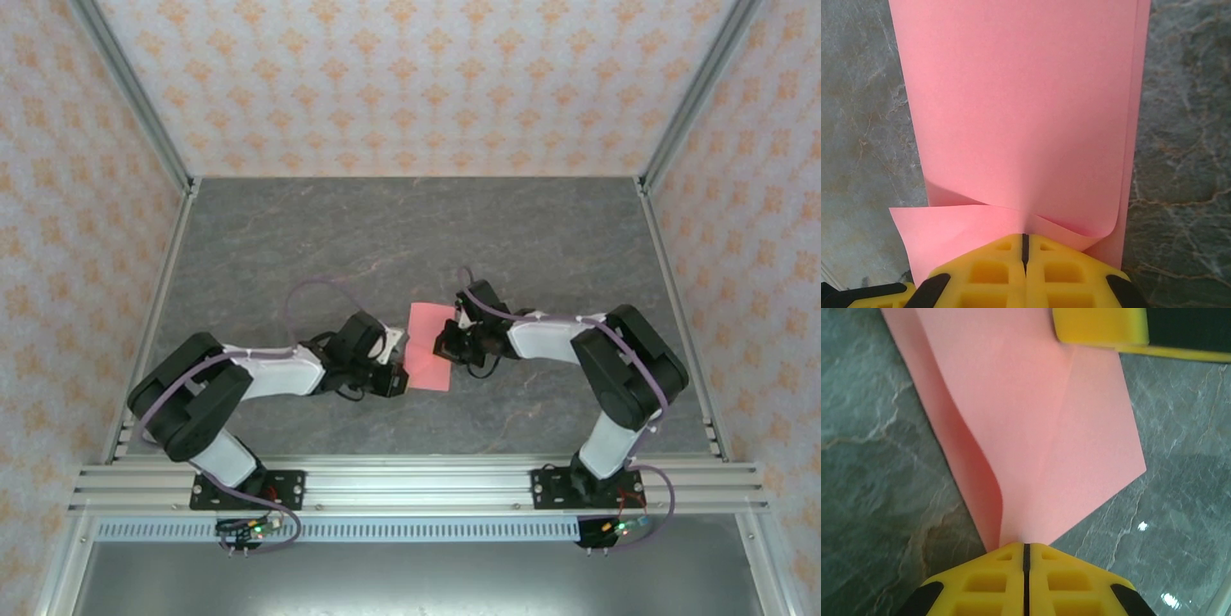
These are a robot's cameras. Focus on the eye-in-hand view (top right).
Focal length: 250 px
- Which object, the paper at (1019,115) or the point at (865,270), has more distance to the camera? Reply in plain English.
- Of the paper at (1019,115) and the point at (865,270), the one farther from the camera is the point at (865,270).
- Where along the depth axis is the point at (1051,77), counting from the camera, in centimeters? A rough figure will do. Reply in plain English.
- The z-distance from the camera to the point at (1051,77) is 7 centimeters.
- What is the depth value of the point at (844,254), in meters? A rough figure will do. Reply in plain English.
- The camera is separated from the point at (844,254) by 0.32 meters.
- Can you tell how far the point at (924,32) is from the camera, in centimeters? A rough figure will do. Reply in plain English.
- The point at (924,32) is at a depth of 9 centimeters.
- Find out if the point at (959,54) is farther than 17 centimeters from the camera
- Nope
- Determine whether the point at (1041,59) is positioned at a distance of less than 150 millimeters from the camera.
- Yep
